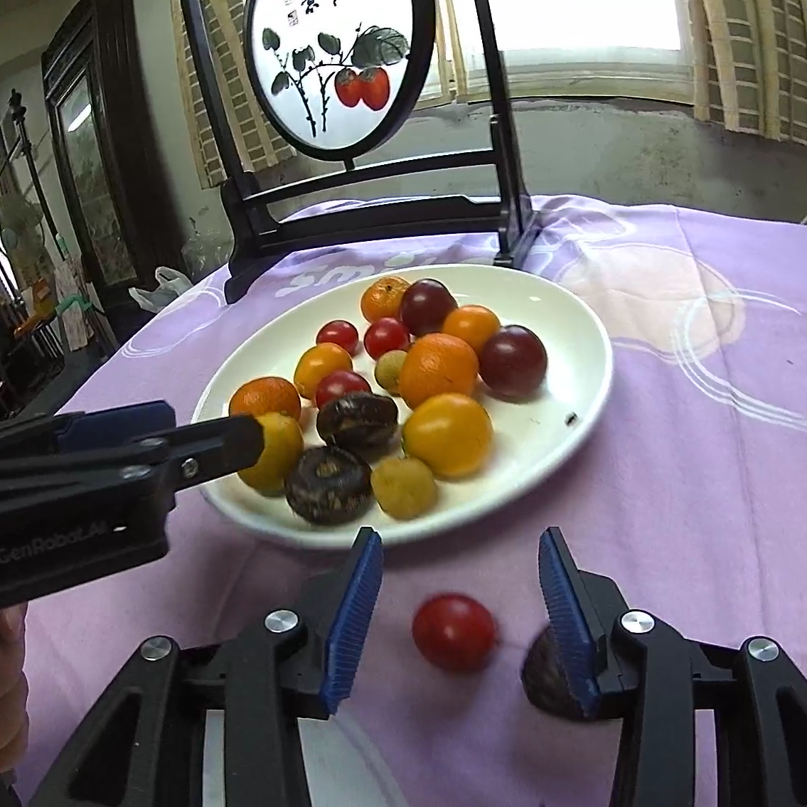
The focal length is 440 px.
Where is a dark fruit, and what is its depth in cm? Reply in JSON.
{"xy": [425, 304], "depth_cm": 28.3}
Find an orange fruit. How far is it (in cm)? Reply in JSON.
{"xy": [441, 362], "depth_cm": 21.5}
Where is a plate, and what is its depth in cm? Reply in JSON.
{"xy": [544, 429], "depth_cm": 22.1}
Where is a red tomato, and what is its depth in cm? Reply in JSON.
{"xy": [453, 628], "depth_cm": 14.0}
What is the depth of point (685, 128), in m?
0.682
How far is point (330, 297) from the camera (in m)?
0.333
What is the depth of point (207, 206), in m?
1.191
